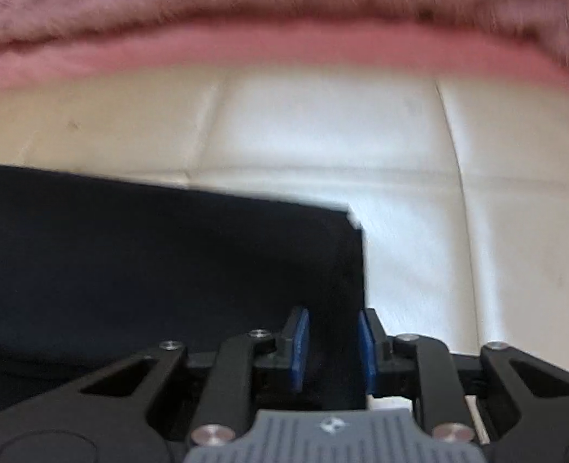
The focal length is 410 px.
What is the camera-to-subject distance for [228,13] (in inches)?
16.73

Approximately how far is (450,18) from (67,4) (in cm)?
48.9

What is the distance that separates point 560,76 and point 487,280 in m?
0.288

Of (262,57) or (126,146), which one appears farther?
(262,57)

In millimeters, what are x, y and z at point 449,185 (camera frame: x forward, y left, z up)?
(270, -117, 32)

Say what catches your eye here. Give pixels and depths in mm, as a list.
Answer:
- pants (121,257): 240 mm

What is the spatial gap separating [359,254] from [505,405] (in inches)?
5.88

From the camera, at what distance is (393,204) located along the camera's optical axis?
0.267m

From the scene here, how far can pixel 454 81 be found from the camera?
1.134 feet

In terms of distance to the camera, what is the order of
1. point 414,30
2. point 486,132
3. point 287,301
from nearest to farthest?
point 287,301 < point 486,132 < point 414,30

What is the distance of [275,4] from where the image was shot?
40.2cm

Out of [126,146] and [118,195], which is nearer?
[118,195]

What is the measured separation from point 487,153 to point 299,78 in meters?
0.187

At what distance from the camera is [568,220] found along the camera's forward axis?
240 millimetres

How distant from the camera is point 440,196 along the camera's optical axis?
10.47 inches

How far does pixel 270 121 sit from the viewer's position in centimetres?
33.1

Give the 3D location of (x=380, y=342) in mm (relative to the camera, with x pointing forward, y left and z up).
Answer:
(99, -24, -29)

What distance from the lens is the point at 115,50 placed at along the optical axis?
435mm
